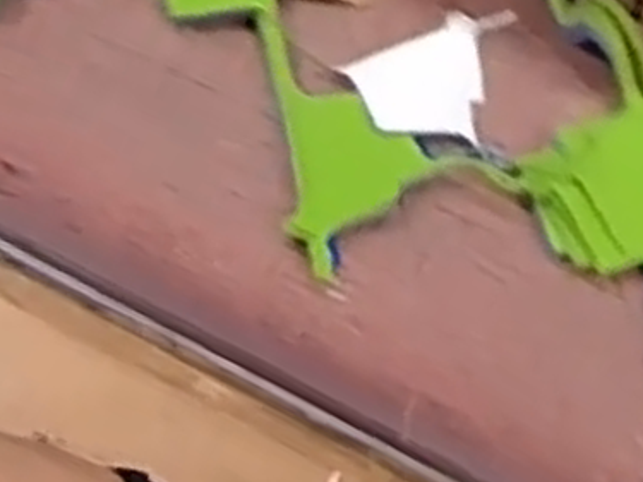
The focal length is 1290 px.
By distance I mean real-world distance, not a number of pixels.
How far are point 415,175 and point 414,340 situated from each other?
3.15 inches

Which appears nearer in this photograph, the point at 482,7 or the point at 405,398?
the point at 405,398

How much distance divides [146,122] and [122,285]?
8.3 centimetres

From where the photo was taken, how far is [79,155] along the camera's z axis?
631 mm

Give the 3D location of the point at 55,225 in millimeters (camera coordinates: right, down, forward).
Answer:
(-129, -7, 624)

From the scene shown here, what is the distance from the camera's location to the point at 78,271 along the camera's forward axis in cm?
62.4

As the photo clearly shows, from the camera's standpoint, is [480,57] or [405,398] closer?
[405,398]

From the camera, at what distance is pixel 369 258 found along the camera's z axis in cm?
61.0

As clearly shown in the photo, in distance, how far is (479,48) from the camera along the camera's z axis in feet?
2.14

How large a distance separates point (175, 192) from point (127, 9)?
0.345 feet

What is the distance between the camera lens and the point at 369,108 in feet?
2.05

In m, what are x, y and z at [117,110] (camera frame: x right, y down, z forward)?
(-0.101, -0.065, 0.640)

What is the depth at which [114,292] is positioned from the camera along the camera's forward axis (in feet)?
2.03

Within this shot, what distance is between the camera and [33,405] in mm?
615

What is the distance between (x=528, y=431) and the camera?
1.922ft

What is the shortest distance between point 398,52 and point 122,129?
0.14m

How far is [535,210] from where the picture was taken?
616 millimetres

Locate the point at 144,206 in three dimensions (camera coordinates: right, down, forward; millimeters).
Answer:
(-86, -17, 623)

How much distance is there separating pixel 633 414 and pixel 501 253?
9.6 cm
